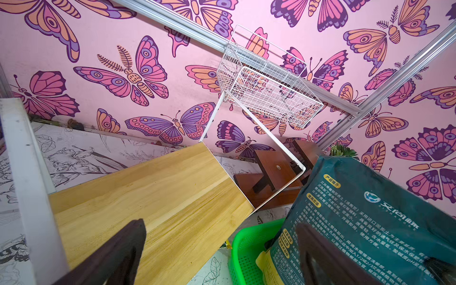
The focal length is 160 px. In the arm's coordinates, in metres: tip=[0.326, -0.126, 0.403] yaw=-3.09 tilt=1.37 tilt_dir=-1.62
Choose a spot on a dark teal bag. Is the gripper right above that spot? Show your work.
Dark teal bag: at (390, 230)
Spot straight below the gripper: below the image
Error right in the image ≈ 0.273 m
Error up in the image ≈ 0.054 m
Image right, in the arm's axes = (cos(yaw), sin(yaw)) = (cos(-3.09), sin(-3.09)) = (-0.999, -0.052)
Image up, in the arm's axes = (-sin(yaw), cos(yaw)) = (0.052, -0.999)
Move = error right · image right + error up · image up = 0.273 · (-0.999, -0.052) + 0.054 · (0.052, -0.999) = (-0.270, -0.068) m
Target = tip + move = (0.326, -0.126) + (-0.270, -0.068) = (0.056, -0.194) m
Distance to move = √((-0.270)² + (-0.068)²) = 0.278 m
Lined up (within 0.02 m)? 0.278 ≥ 0.02, so no
